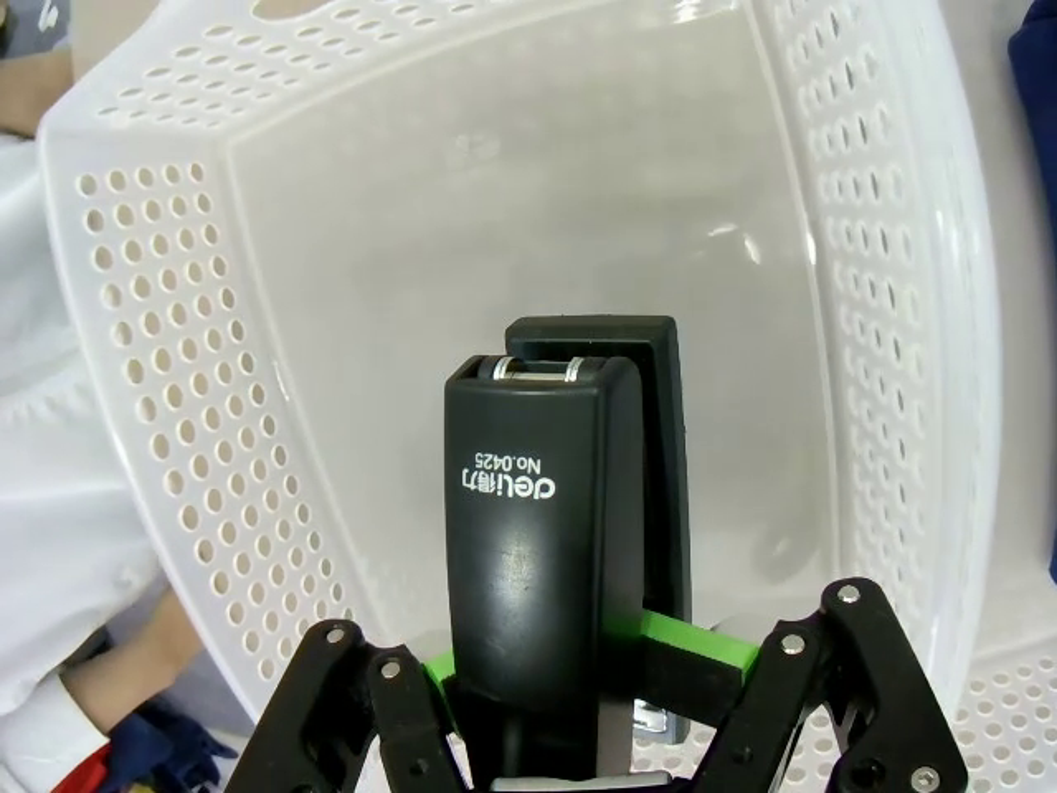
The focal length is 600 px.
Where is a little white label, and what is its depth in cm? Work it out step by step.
Pixel: (497, 474)
Edge pixels: (463, 473), (551, 479)
Size in pixels = sqrt((551 - 463)^2 + (479 - 473)^2) = 88 px
Actual size: about 1.4 cm
Distance from the camera = focal length * actual size / size in pixels = 600 * 1.4 / 88 = 9.5 cm
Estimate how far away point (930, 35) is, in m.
0.07
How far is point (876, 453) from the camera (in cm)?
14.4
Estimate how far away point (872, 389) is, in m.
0.14
